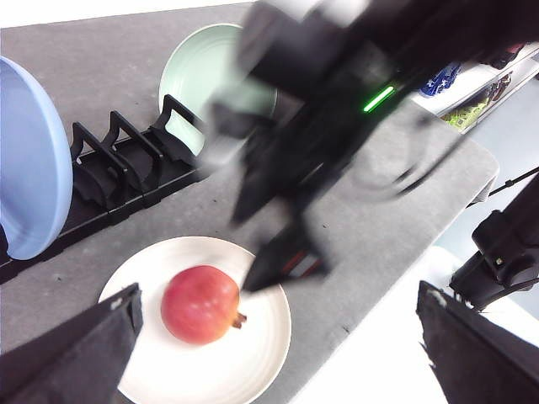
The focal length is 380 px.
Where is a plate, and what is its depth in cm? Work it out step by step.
Pixel: (36, 187)
Edges: (36, 81), (36, 255)
Size in pixels = 255 - 81 = 174 px
Actual size ≈ 16.6 cm
Distance from the camera = focal length · actual size / size in pixels = 380 · 16.6 / 174 = 36.3 cm
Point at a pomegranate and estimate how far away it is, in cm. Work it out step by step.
Pixel: (200, 296)
Edges: (184, 270), (217, 338)
Size in pixels = √((217 - 184)² + (338 - 270)²) = 76 px
Actual size ≈ 7.8 cm
Distance from the camera = focal length · actual size / size in pixels = 380 · 7.8 / 76 = 39.0 cm
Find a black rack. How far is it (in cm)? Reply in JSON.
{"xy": [124, 176], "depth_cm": 45.6}
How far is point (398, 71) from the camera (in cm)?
23.9
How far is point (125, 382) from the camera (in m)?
0.36
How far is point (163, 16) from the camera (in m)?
0.89
